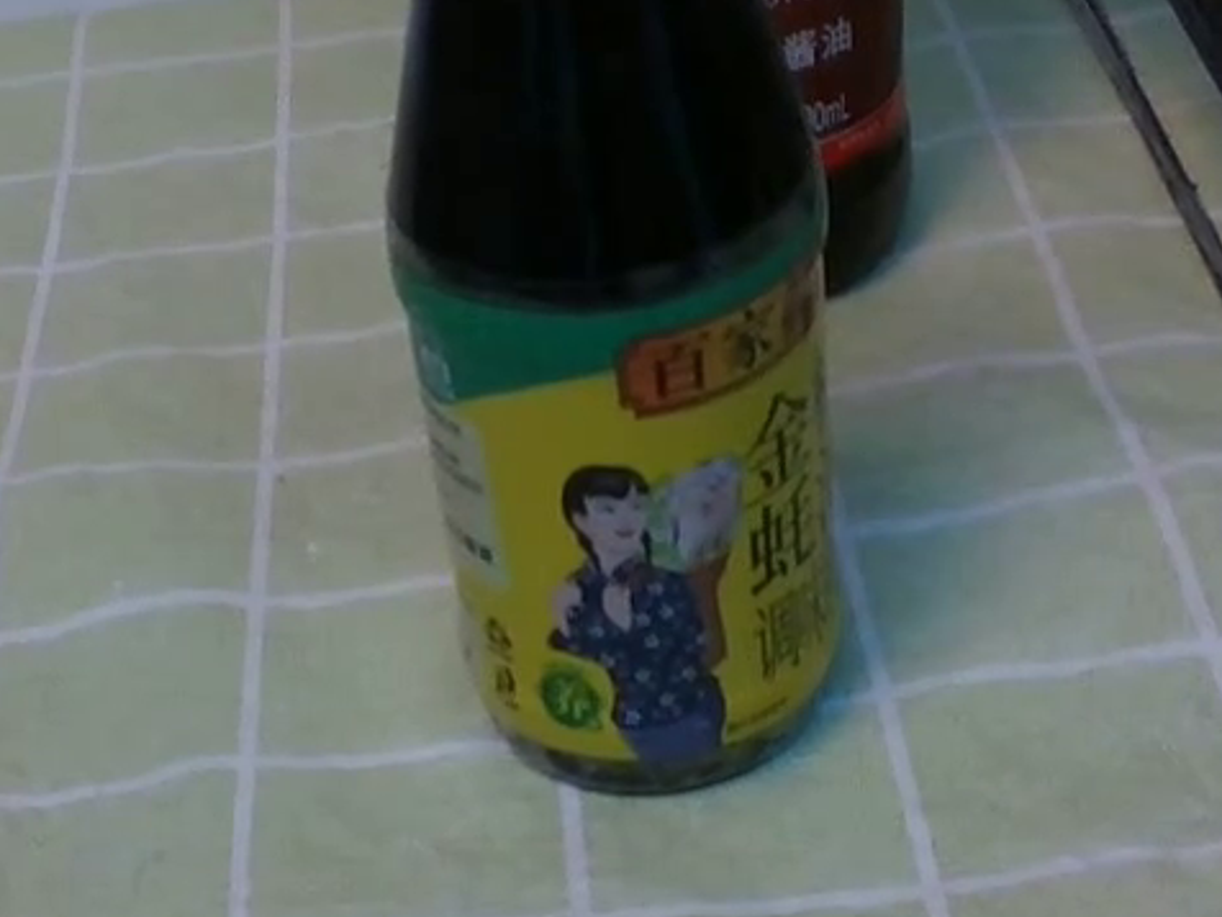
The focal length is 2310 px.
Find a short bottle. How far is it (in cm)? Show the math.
Pixel: (599, 152)
Edge pixels: (396, 284), (822, 265)
Apparent size = √((822 - 396)² + (284 - 265)²) = 426 px
Real size ≈ 5.5 cm
Distance = focal length × real size / apparent size = 2310 × 5.5 / 426 = 29.8 cm
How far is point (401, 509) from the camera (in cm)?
40.3
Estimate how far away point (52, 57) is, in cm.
54.5
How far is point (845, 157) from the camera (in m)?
0.413
